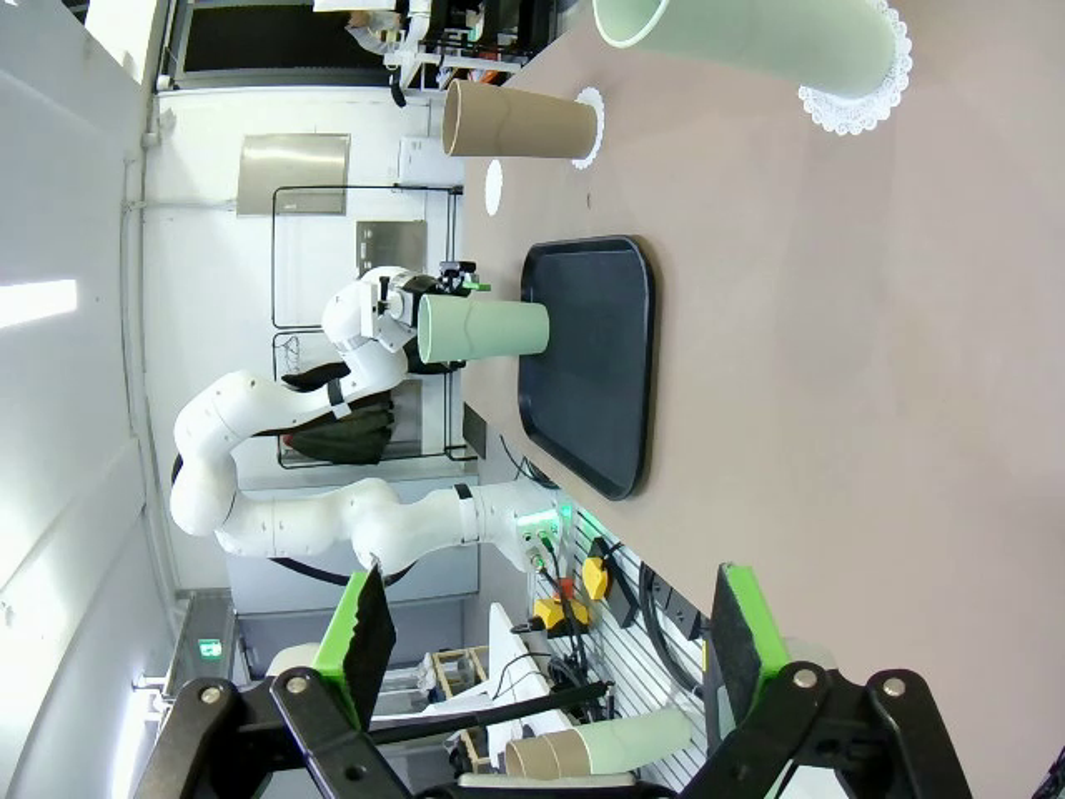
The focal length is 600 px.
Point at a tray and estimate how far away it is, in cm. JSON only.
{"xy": [586, 387], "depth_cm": 67.7}
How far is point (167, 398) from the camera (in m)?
3.912
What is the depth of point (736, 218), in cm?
41.6
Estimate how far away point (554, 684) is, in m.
1.077
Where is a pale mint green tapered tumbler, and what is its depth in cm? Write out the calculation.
Position in the image: (460, 328)
Edges: (418, 328), (548, 328)
Size in pixels = 548 - 418 = 130 px
True size ≈ 16.5 cm
Distance from the camera = focal length * true size / size in pixels = 600 * 16.5 / 130 = 76.2 cm
